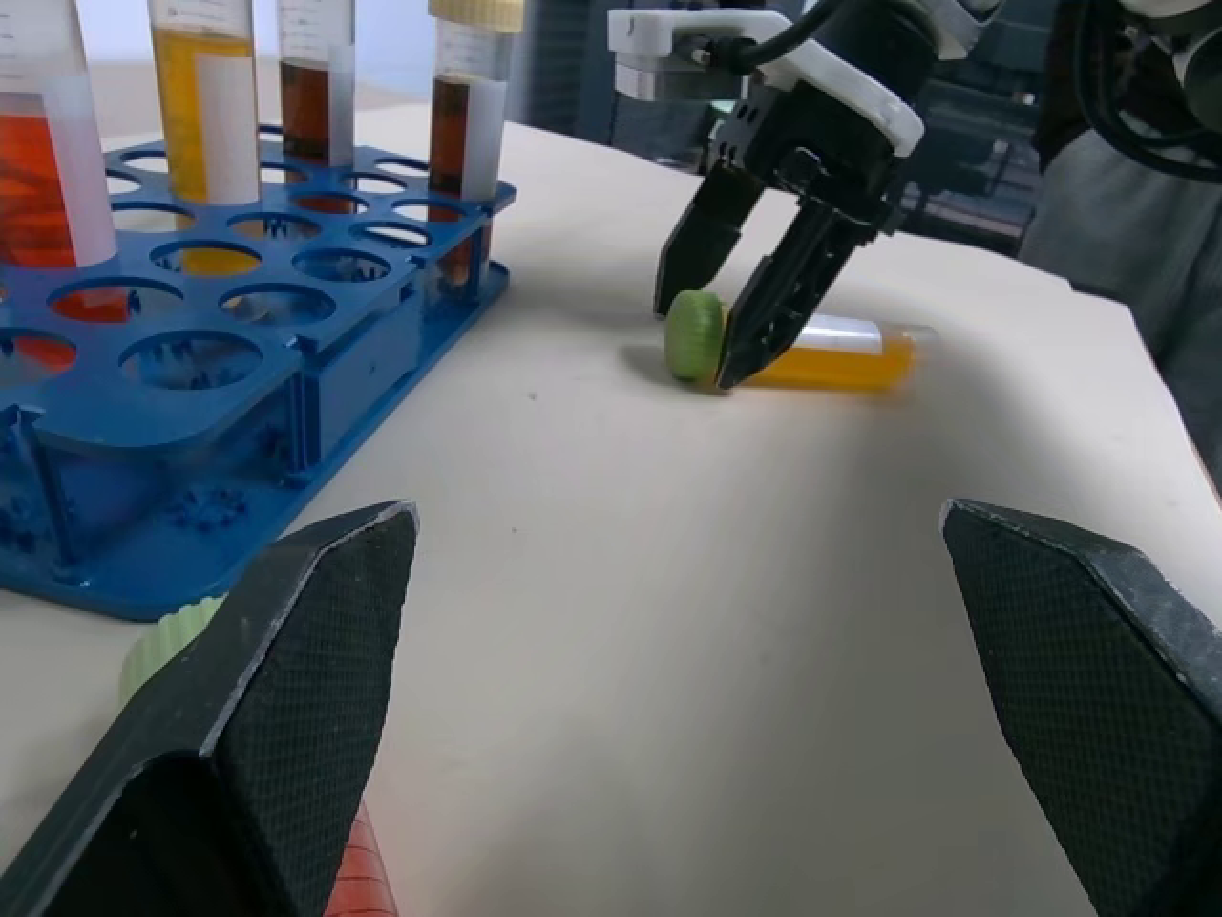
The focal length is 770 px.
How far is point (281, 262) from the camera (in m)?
0.22
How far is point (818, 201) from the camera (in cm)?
27.5
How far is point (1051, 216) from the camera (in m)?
0.90
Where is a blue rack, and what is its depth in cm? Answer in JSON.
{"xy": [172, 430], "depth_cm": 14.4}
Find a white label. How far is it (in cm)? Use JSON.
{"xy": [222, 77], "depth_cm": 23.0}
